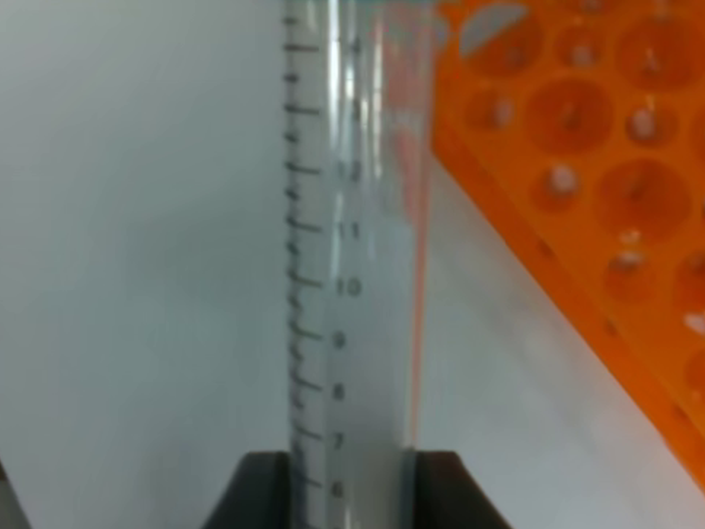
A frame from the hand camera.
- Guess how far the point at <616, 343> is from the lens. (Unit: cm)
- about 30.7 cm
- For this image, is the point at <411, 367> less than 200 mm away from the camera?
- no
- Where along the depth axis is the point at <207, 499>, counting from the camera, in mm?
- about 326 mm
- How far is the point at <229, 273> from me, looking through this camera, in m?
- about 0.353 m
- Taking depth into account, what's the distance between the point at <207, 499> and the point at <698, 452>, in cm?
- about 17.0 cm
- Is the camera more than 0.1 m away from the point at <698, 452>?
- yes
